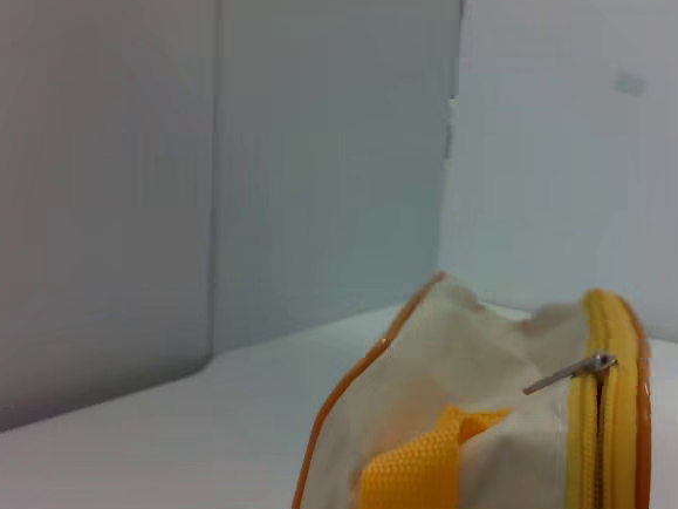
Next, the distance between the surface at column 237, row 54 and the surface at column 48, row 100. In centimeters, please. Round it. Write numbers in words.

Seventeen centimetres.

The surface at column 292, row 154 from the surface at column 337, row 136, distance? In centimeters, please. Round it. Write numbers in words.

Seven centimetres.

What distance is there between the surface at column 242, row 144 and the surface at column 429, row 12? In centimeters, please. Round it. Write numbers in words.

Thirty-three centimetres.

